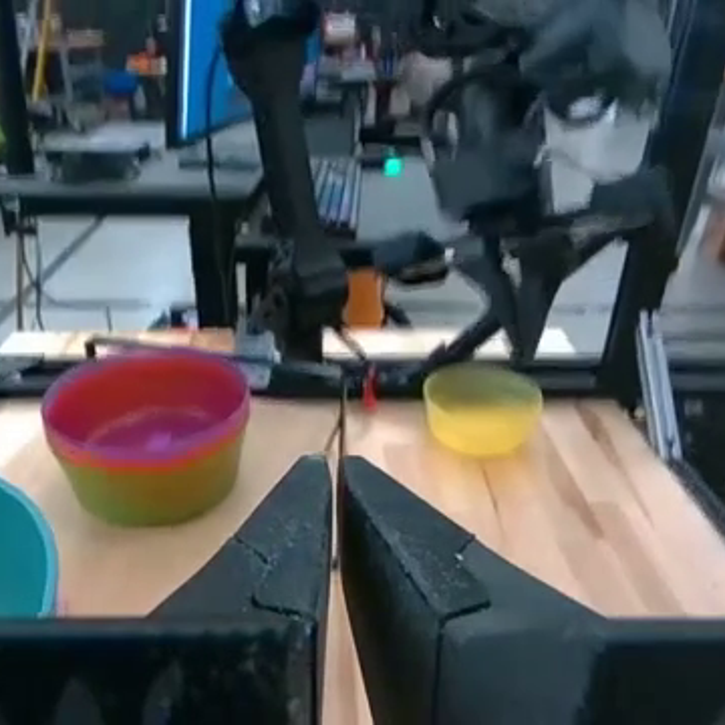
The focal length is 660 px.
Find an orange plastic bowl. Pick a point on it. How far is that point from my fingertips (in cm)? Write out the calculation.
Where the fingertips would meet: at (334, 483), depth ≈ 11.0 cm
Orange plastic bowl: at (150, 409), depth ≈ 42.9 cm
Forward = object depth − fingertip depth = 42.9 − 11.0 = 31.9 cm
Right of the fingertips ≈ -9.1 cm
Down from the fingertips ≈ 0.8 cm
Total distance = √(forward² + right² + down²) = √(31.9² + (-9.1)² + 0.8²) = 33.2 cm
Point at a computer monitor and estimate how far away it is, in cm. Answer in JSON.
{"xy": [198, 117], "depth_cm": 94.2}
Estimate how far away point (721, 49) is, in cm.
55.7
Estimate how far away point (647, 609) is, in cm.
48.3
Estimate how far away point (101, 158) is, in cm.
114.5
